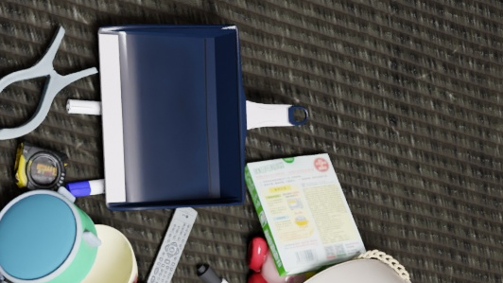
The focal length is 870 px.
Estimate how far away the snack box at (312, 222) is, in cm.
120.3
